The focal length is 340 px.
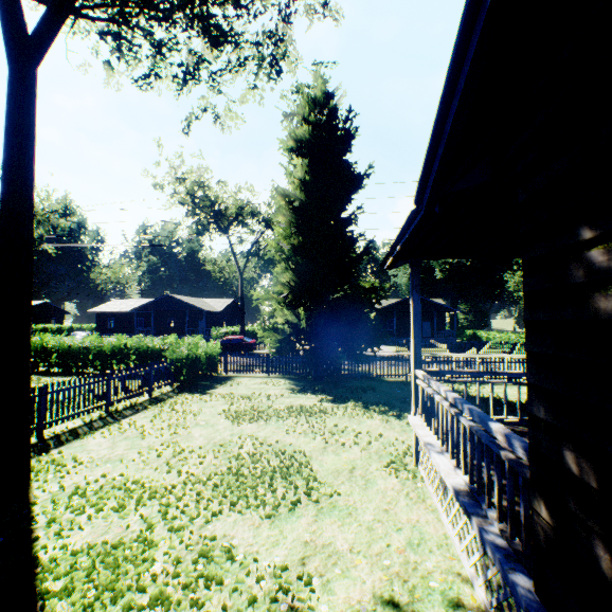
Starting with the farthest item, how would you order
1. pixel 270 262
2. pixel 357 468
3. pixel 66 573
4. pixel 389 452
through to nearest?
pixel 270 262 > pixel 389 452 > pixel 357 468 > pixel 66 573

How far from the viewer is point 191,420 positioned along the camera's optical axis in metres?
10.5

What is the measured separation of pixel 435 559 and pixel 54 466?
24.5ft

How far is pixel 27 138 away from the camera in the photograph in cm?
653

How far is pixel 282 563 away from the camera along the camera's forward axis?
172 inches

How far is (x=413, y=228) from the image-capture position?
4598mm

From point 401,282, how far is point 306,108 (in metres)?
51.2

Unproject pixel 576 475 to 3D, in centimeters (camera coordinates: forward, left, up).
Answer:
(214, -165, -103)

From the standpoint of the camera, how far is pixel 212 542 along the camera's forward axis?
4755 millimetres

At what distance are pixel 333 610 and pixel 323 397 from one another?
9.96 meters

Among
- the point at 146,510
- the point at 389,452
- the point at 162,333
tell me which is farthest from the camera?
the point at 162,333

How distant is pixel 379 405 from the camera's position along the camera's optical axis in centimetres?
1252

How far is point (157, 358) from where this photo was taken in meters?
18.7

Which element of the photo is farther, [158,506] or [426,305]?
[426,305]

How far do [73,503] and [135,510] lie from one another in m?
1.09

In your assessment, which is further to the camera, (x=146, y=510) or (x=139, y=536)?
(x=146, y=510)

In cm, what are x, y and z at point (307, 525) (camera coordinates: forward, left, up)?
(521, -2, -333)

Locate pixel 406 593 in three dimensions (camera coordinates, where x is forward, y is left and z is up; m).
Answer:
(3.97, -1.14, -3.28)

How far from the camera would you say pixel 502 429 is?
3.34m

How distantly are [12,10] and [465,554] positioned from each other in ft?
41.8

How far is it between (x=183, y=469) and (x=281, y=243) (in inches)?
531

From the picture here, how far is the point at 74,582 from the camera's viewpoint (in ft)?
13.0

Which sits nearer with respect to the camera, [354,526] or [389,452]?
[354,526]
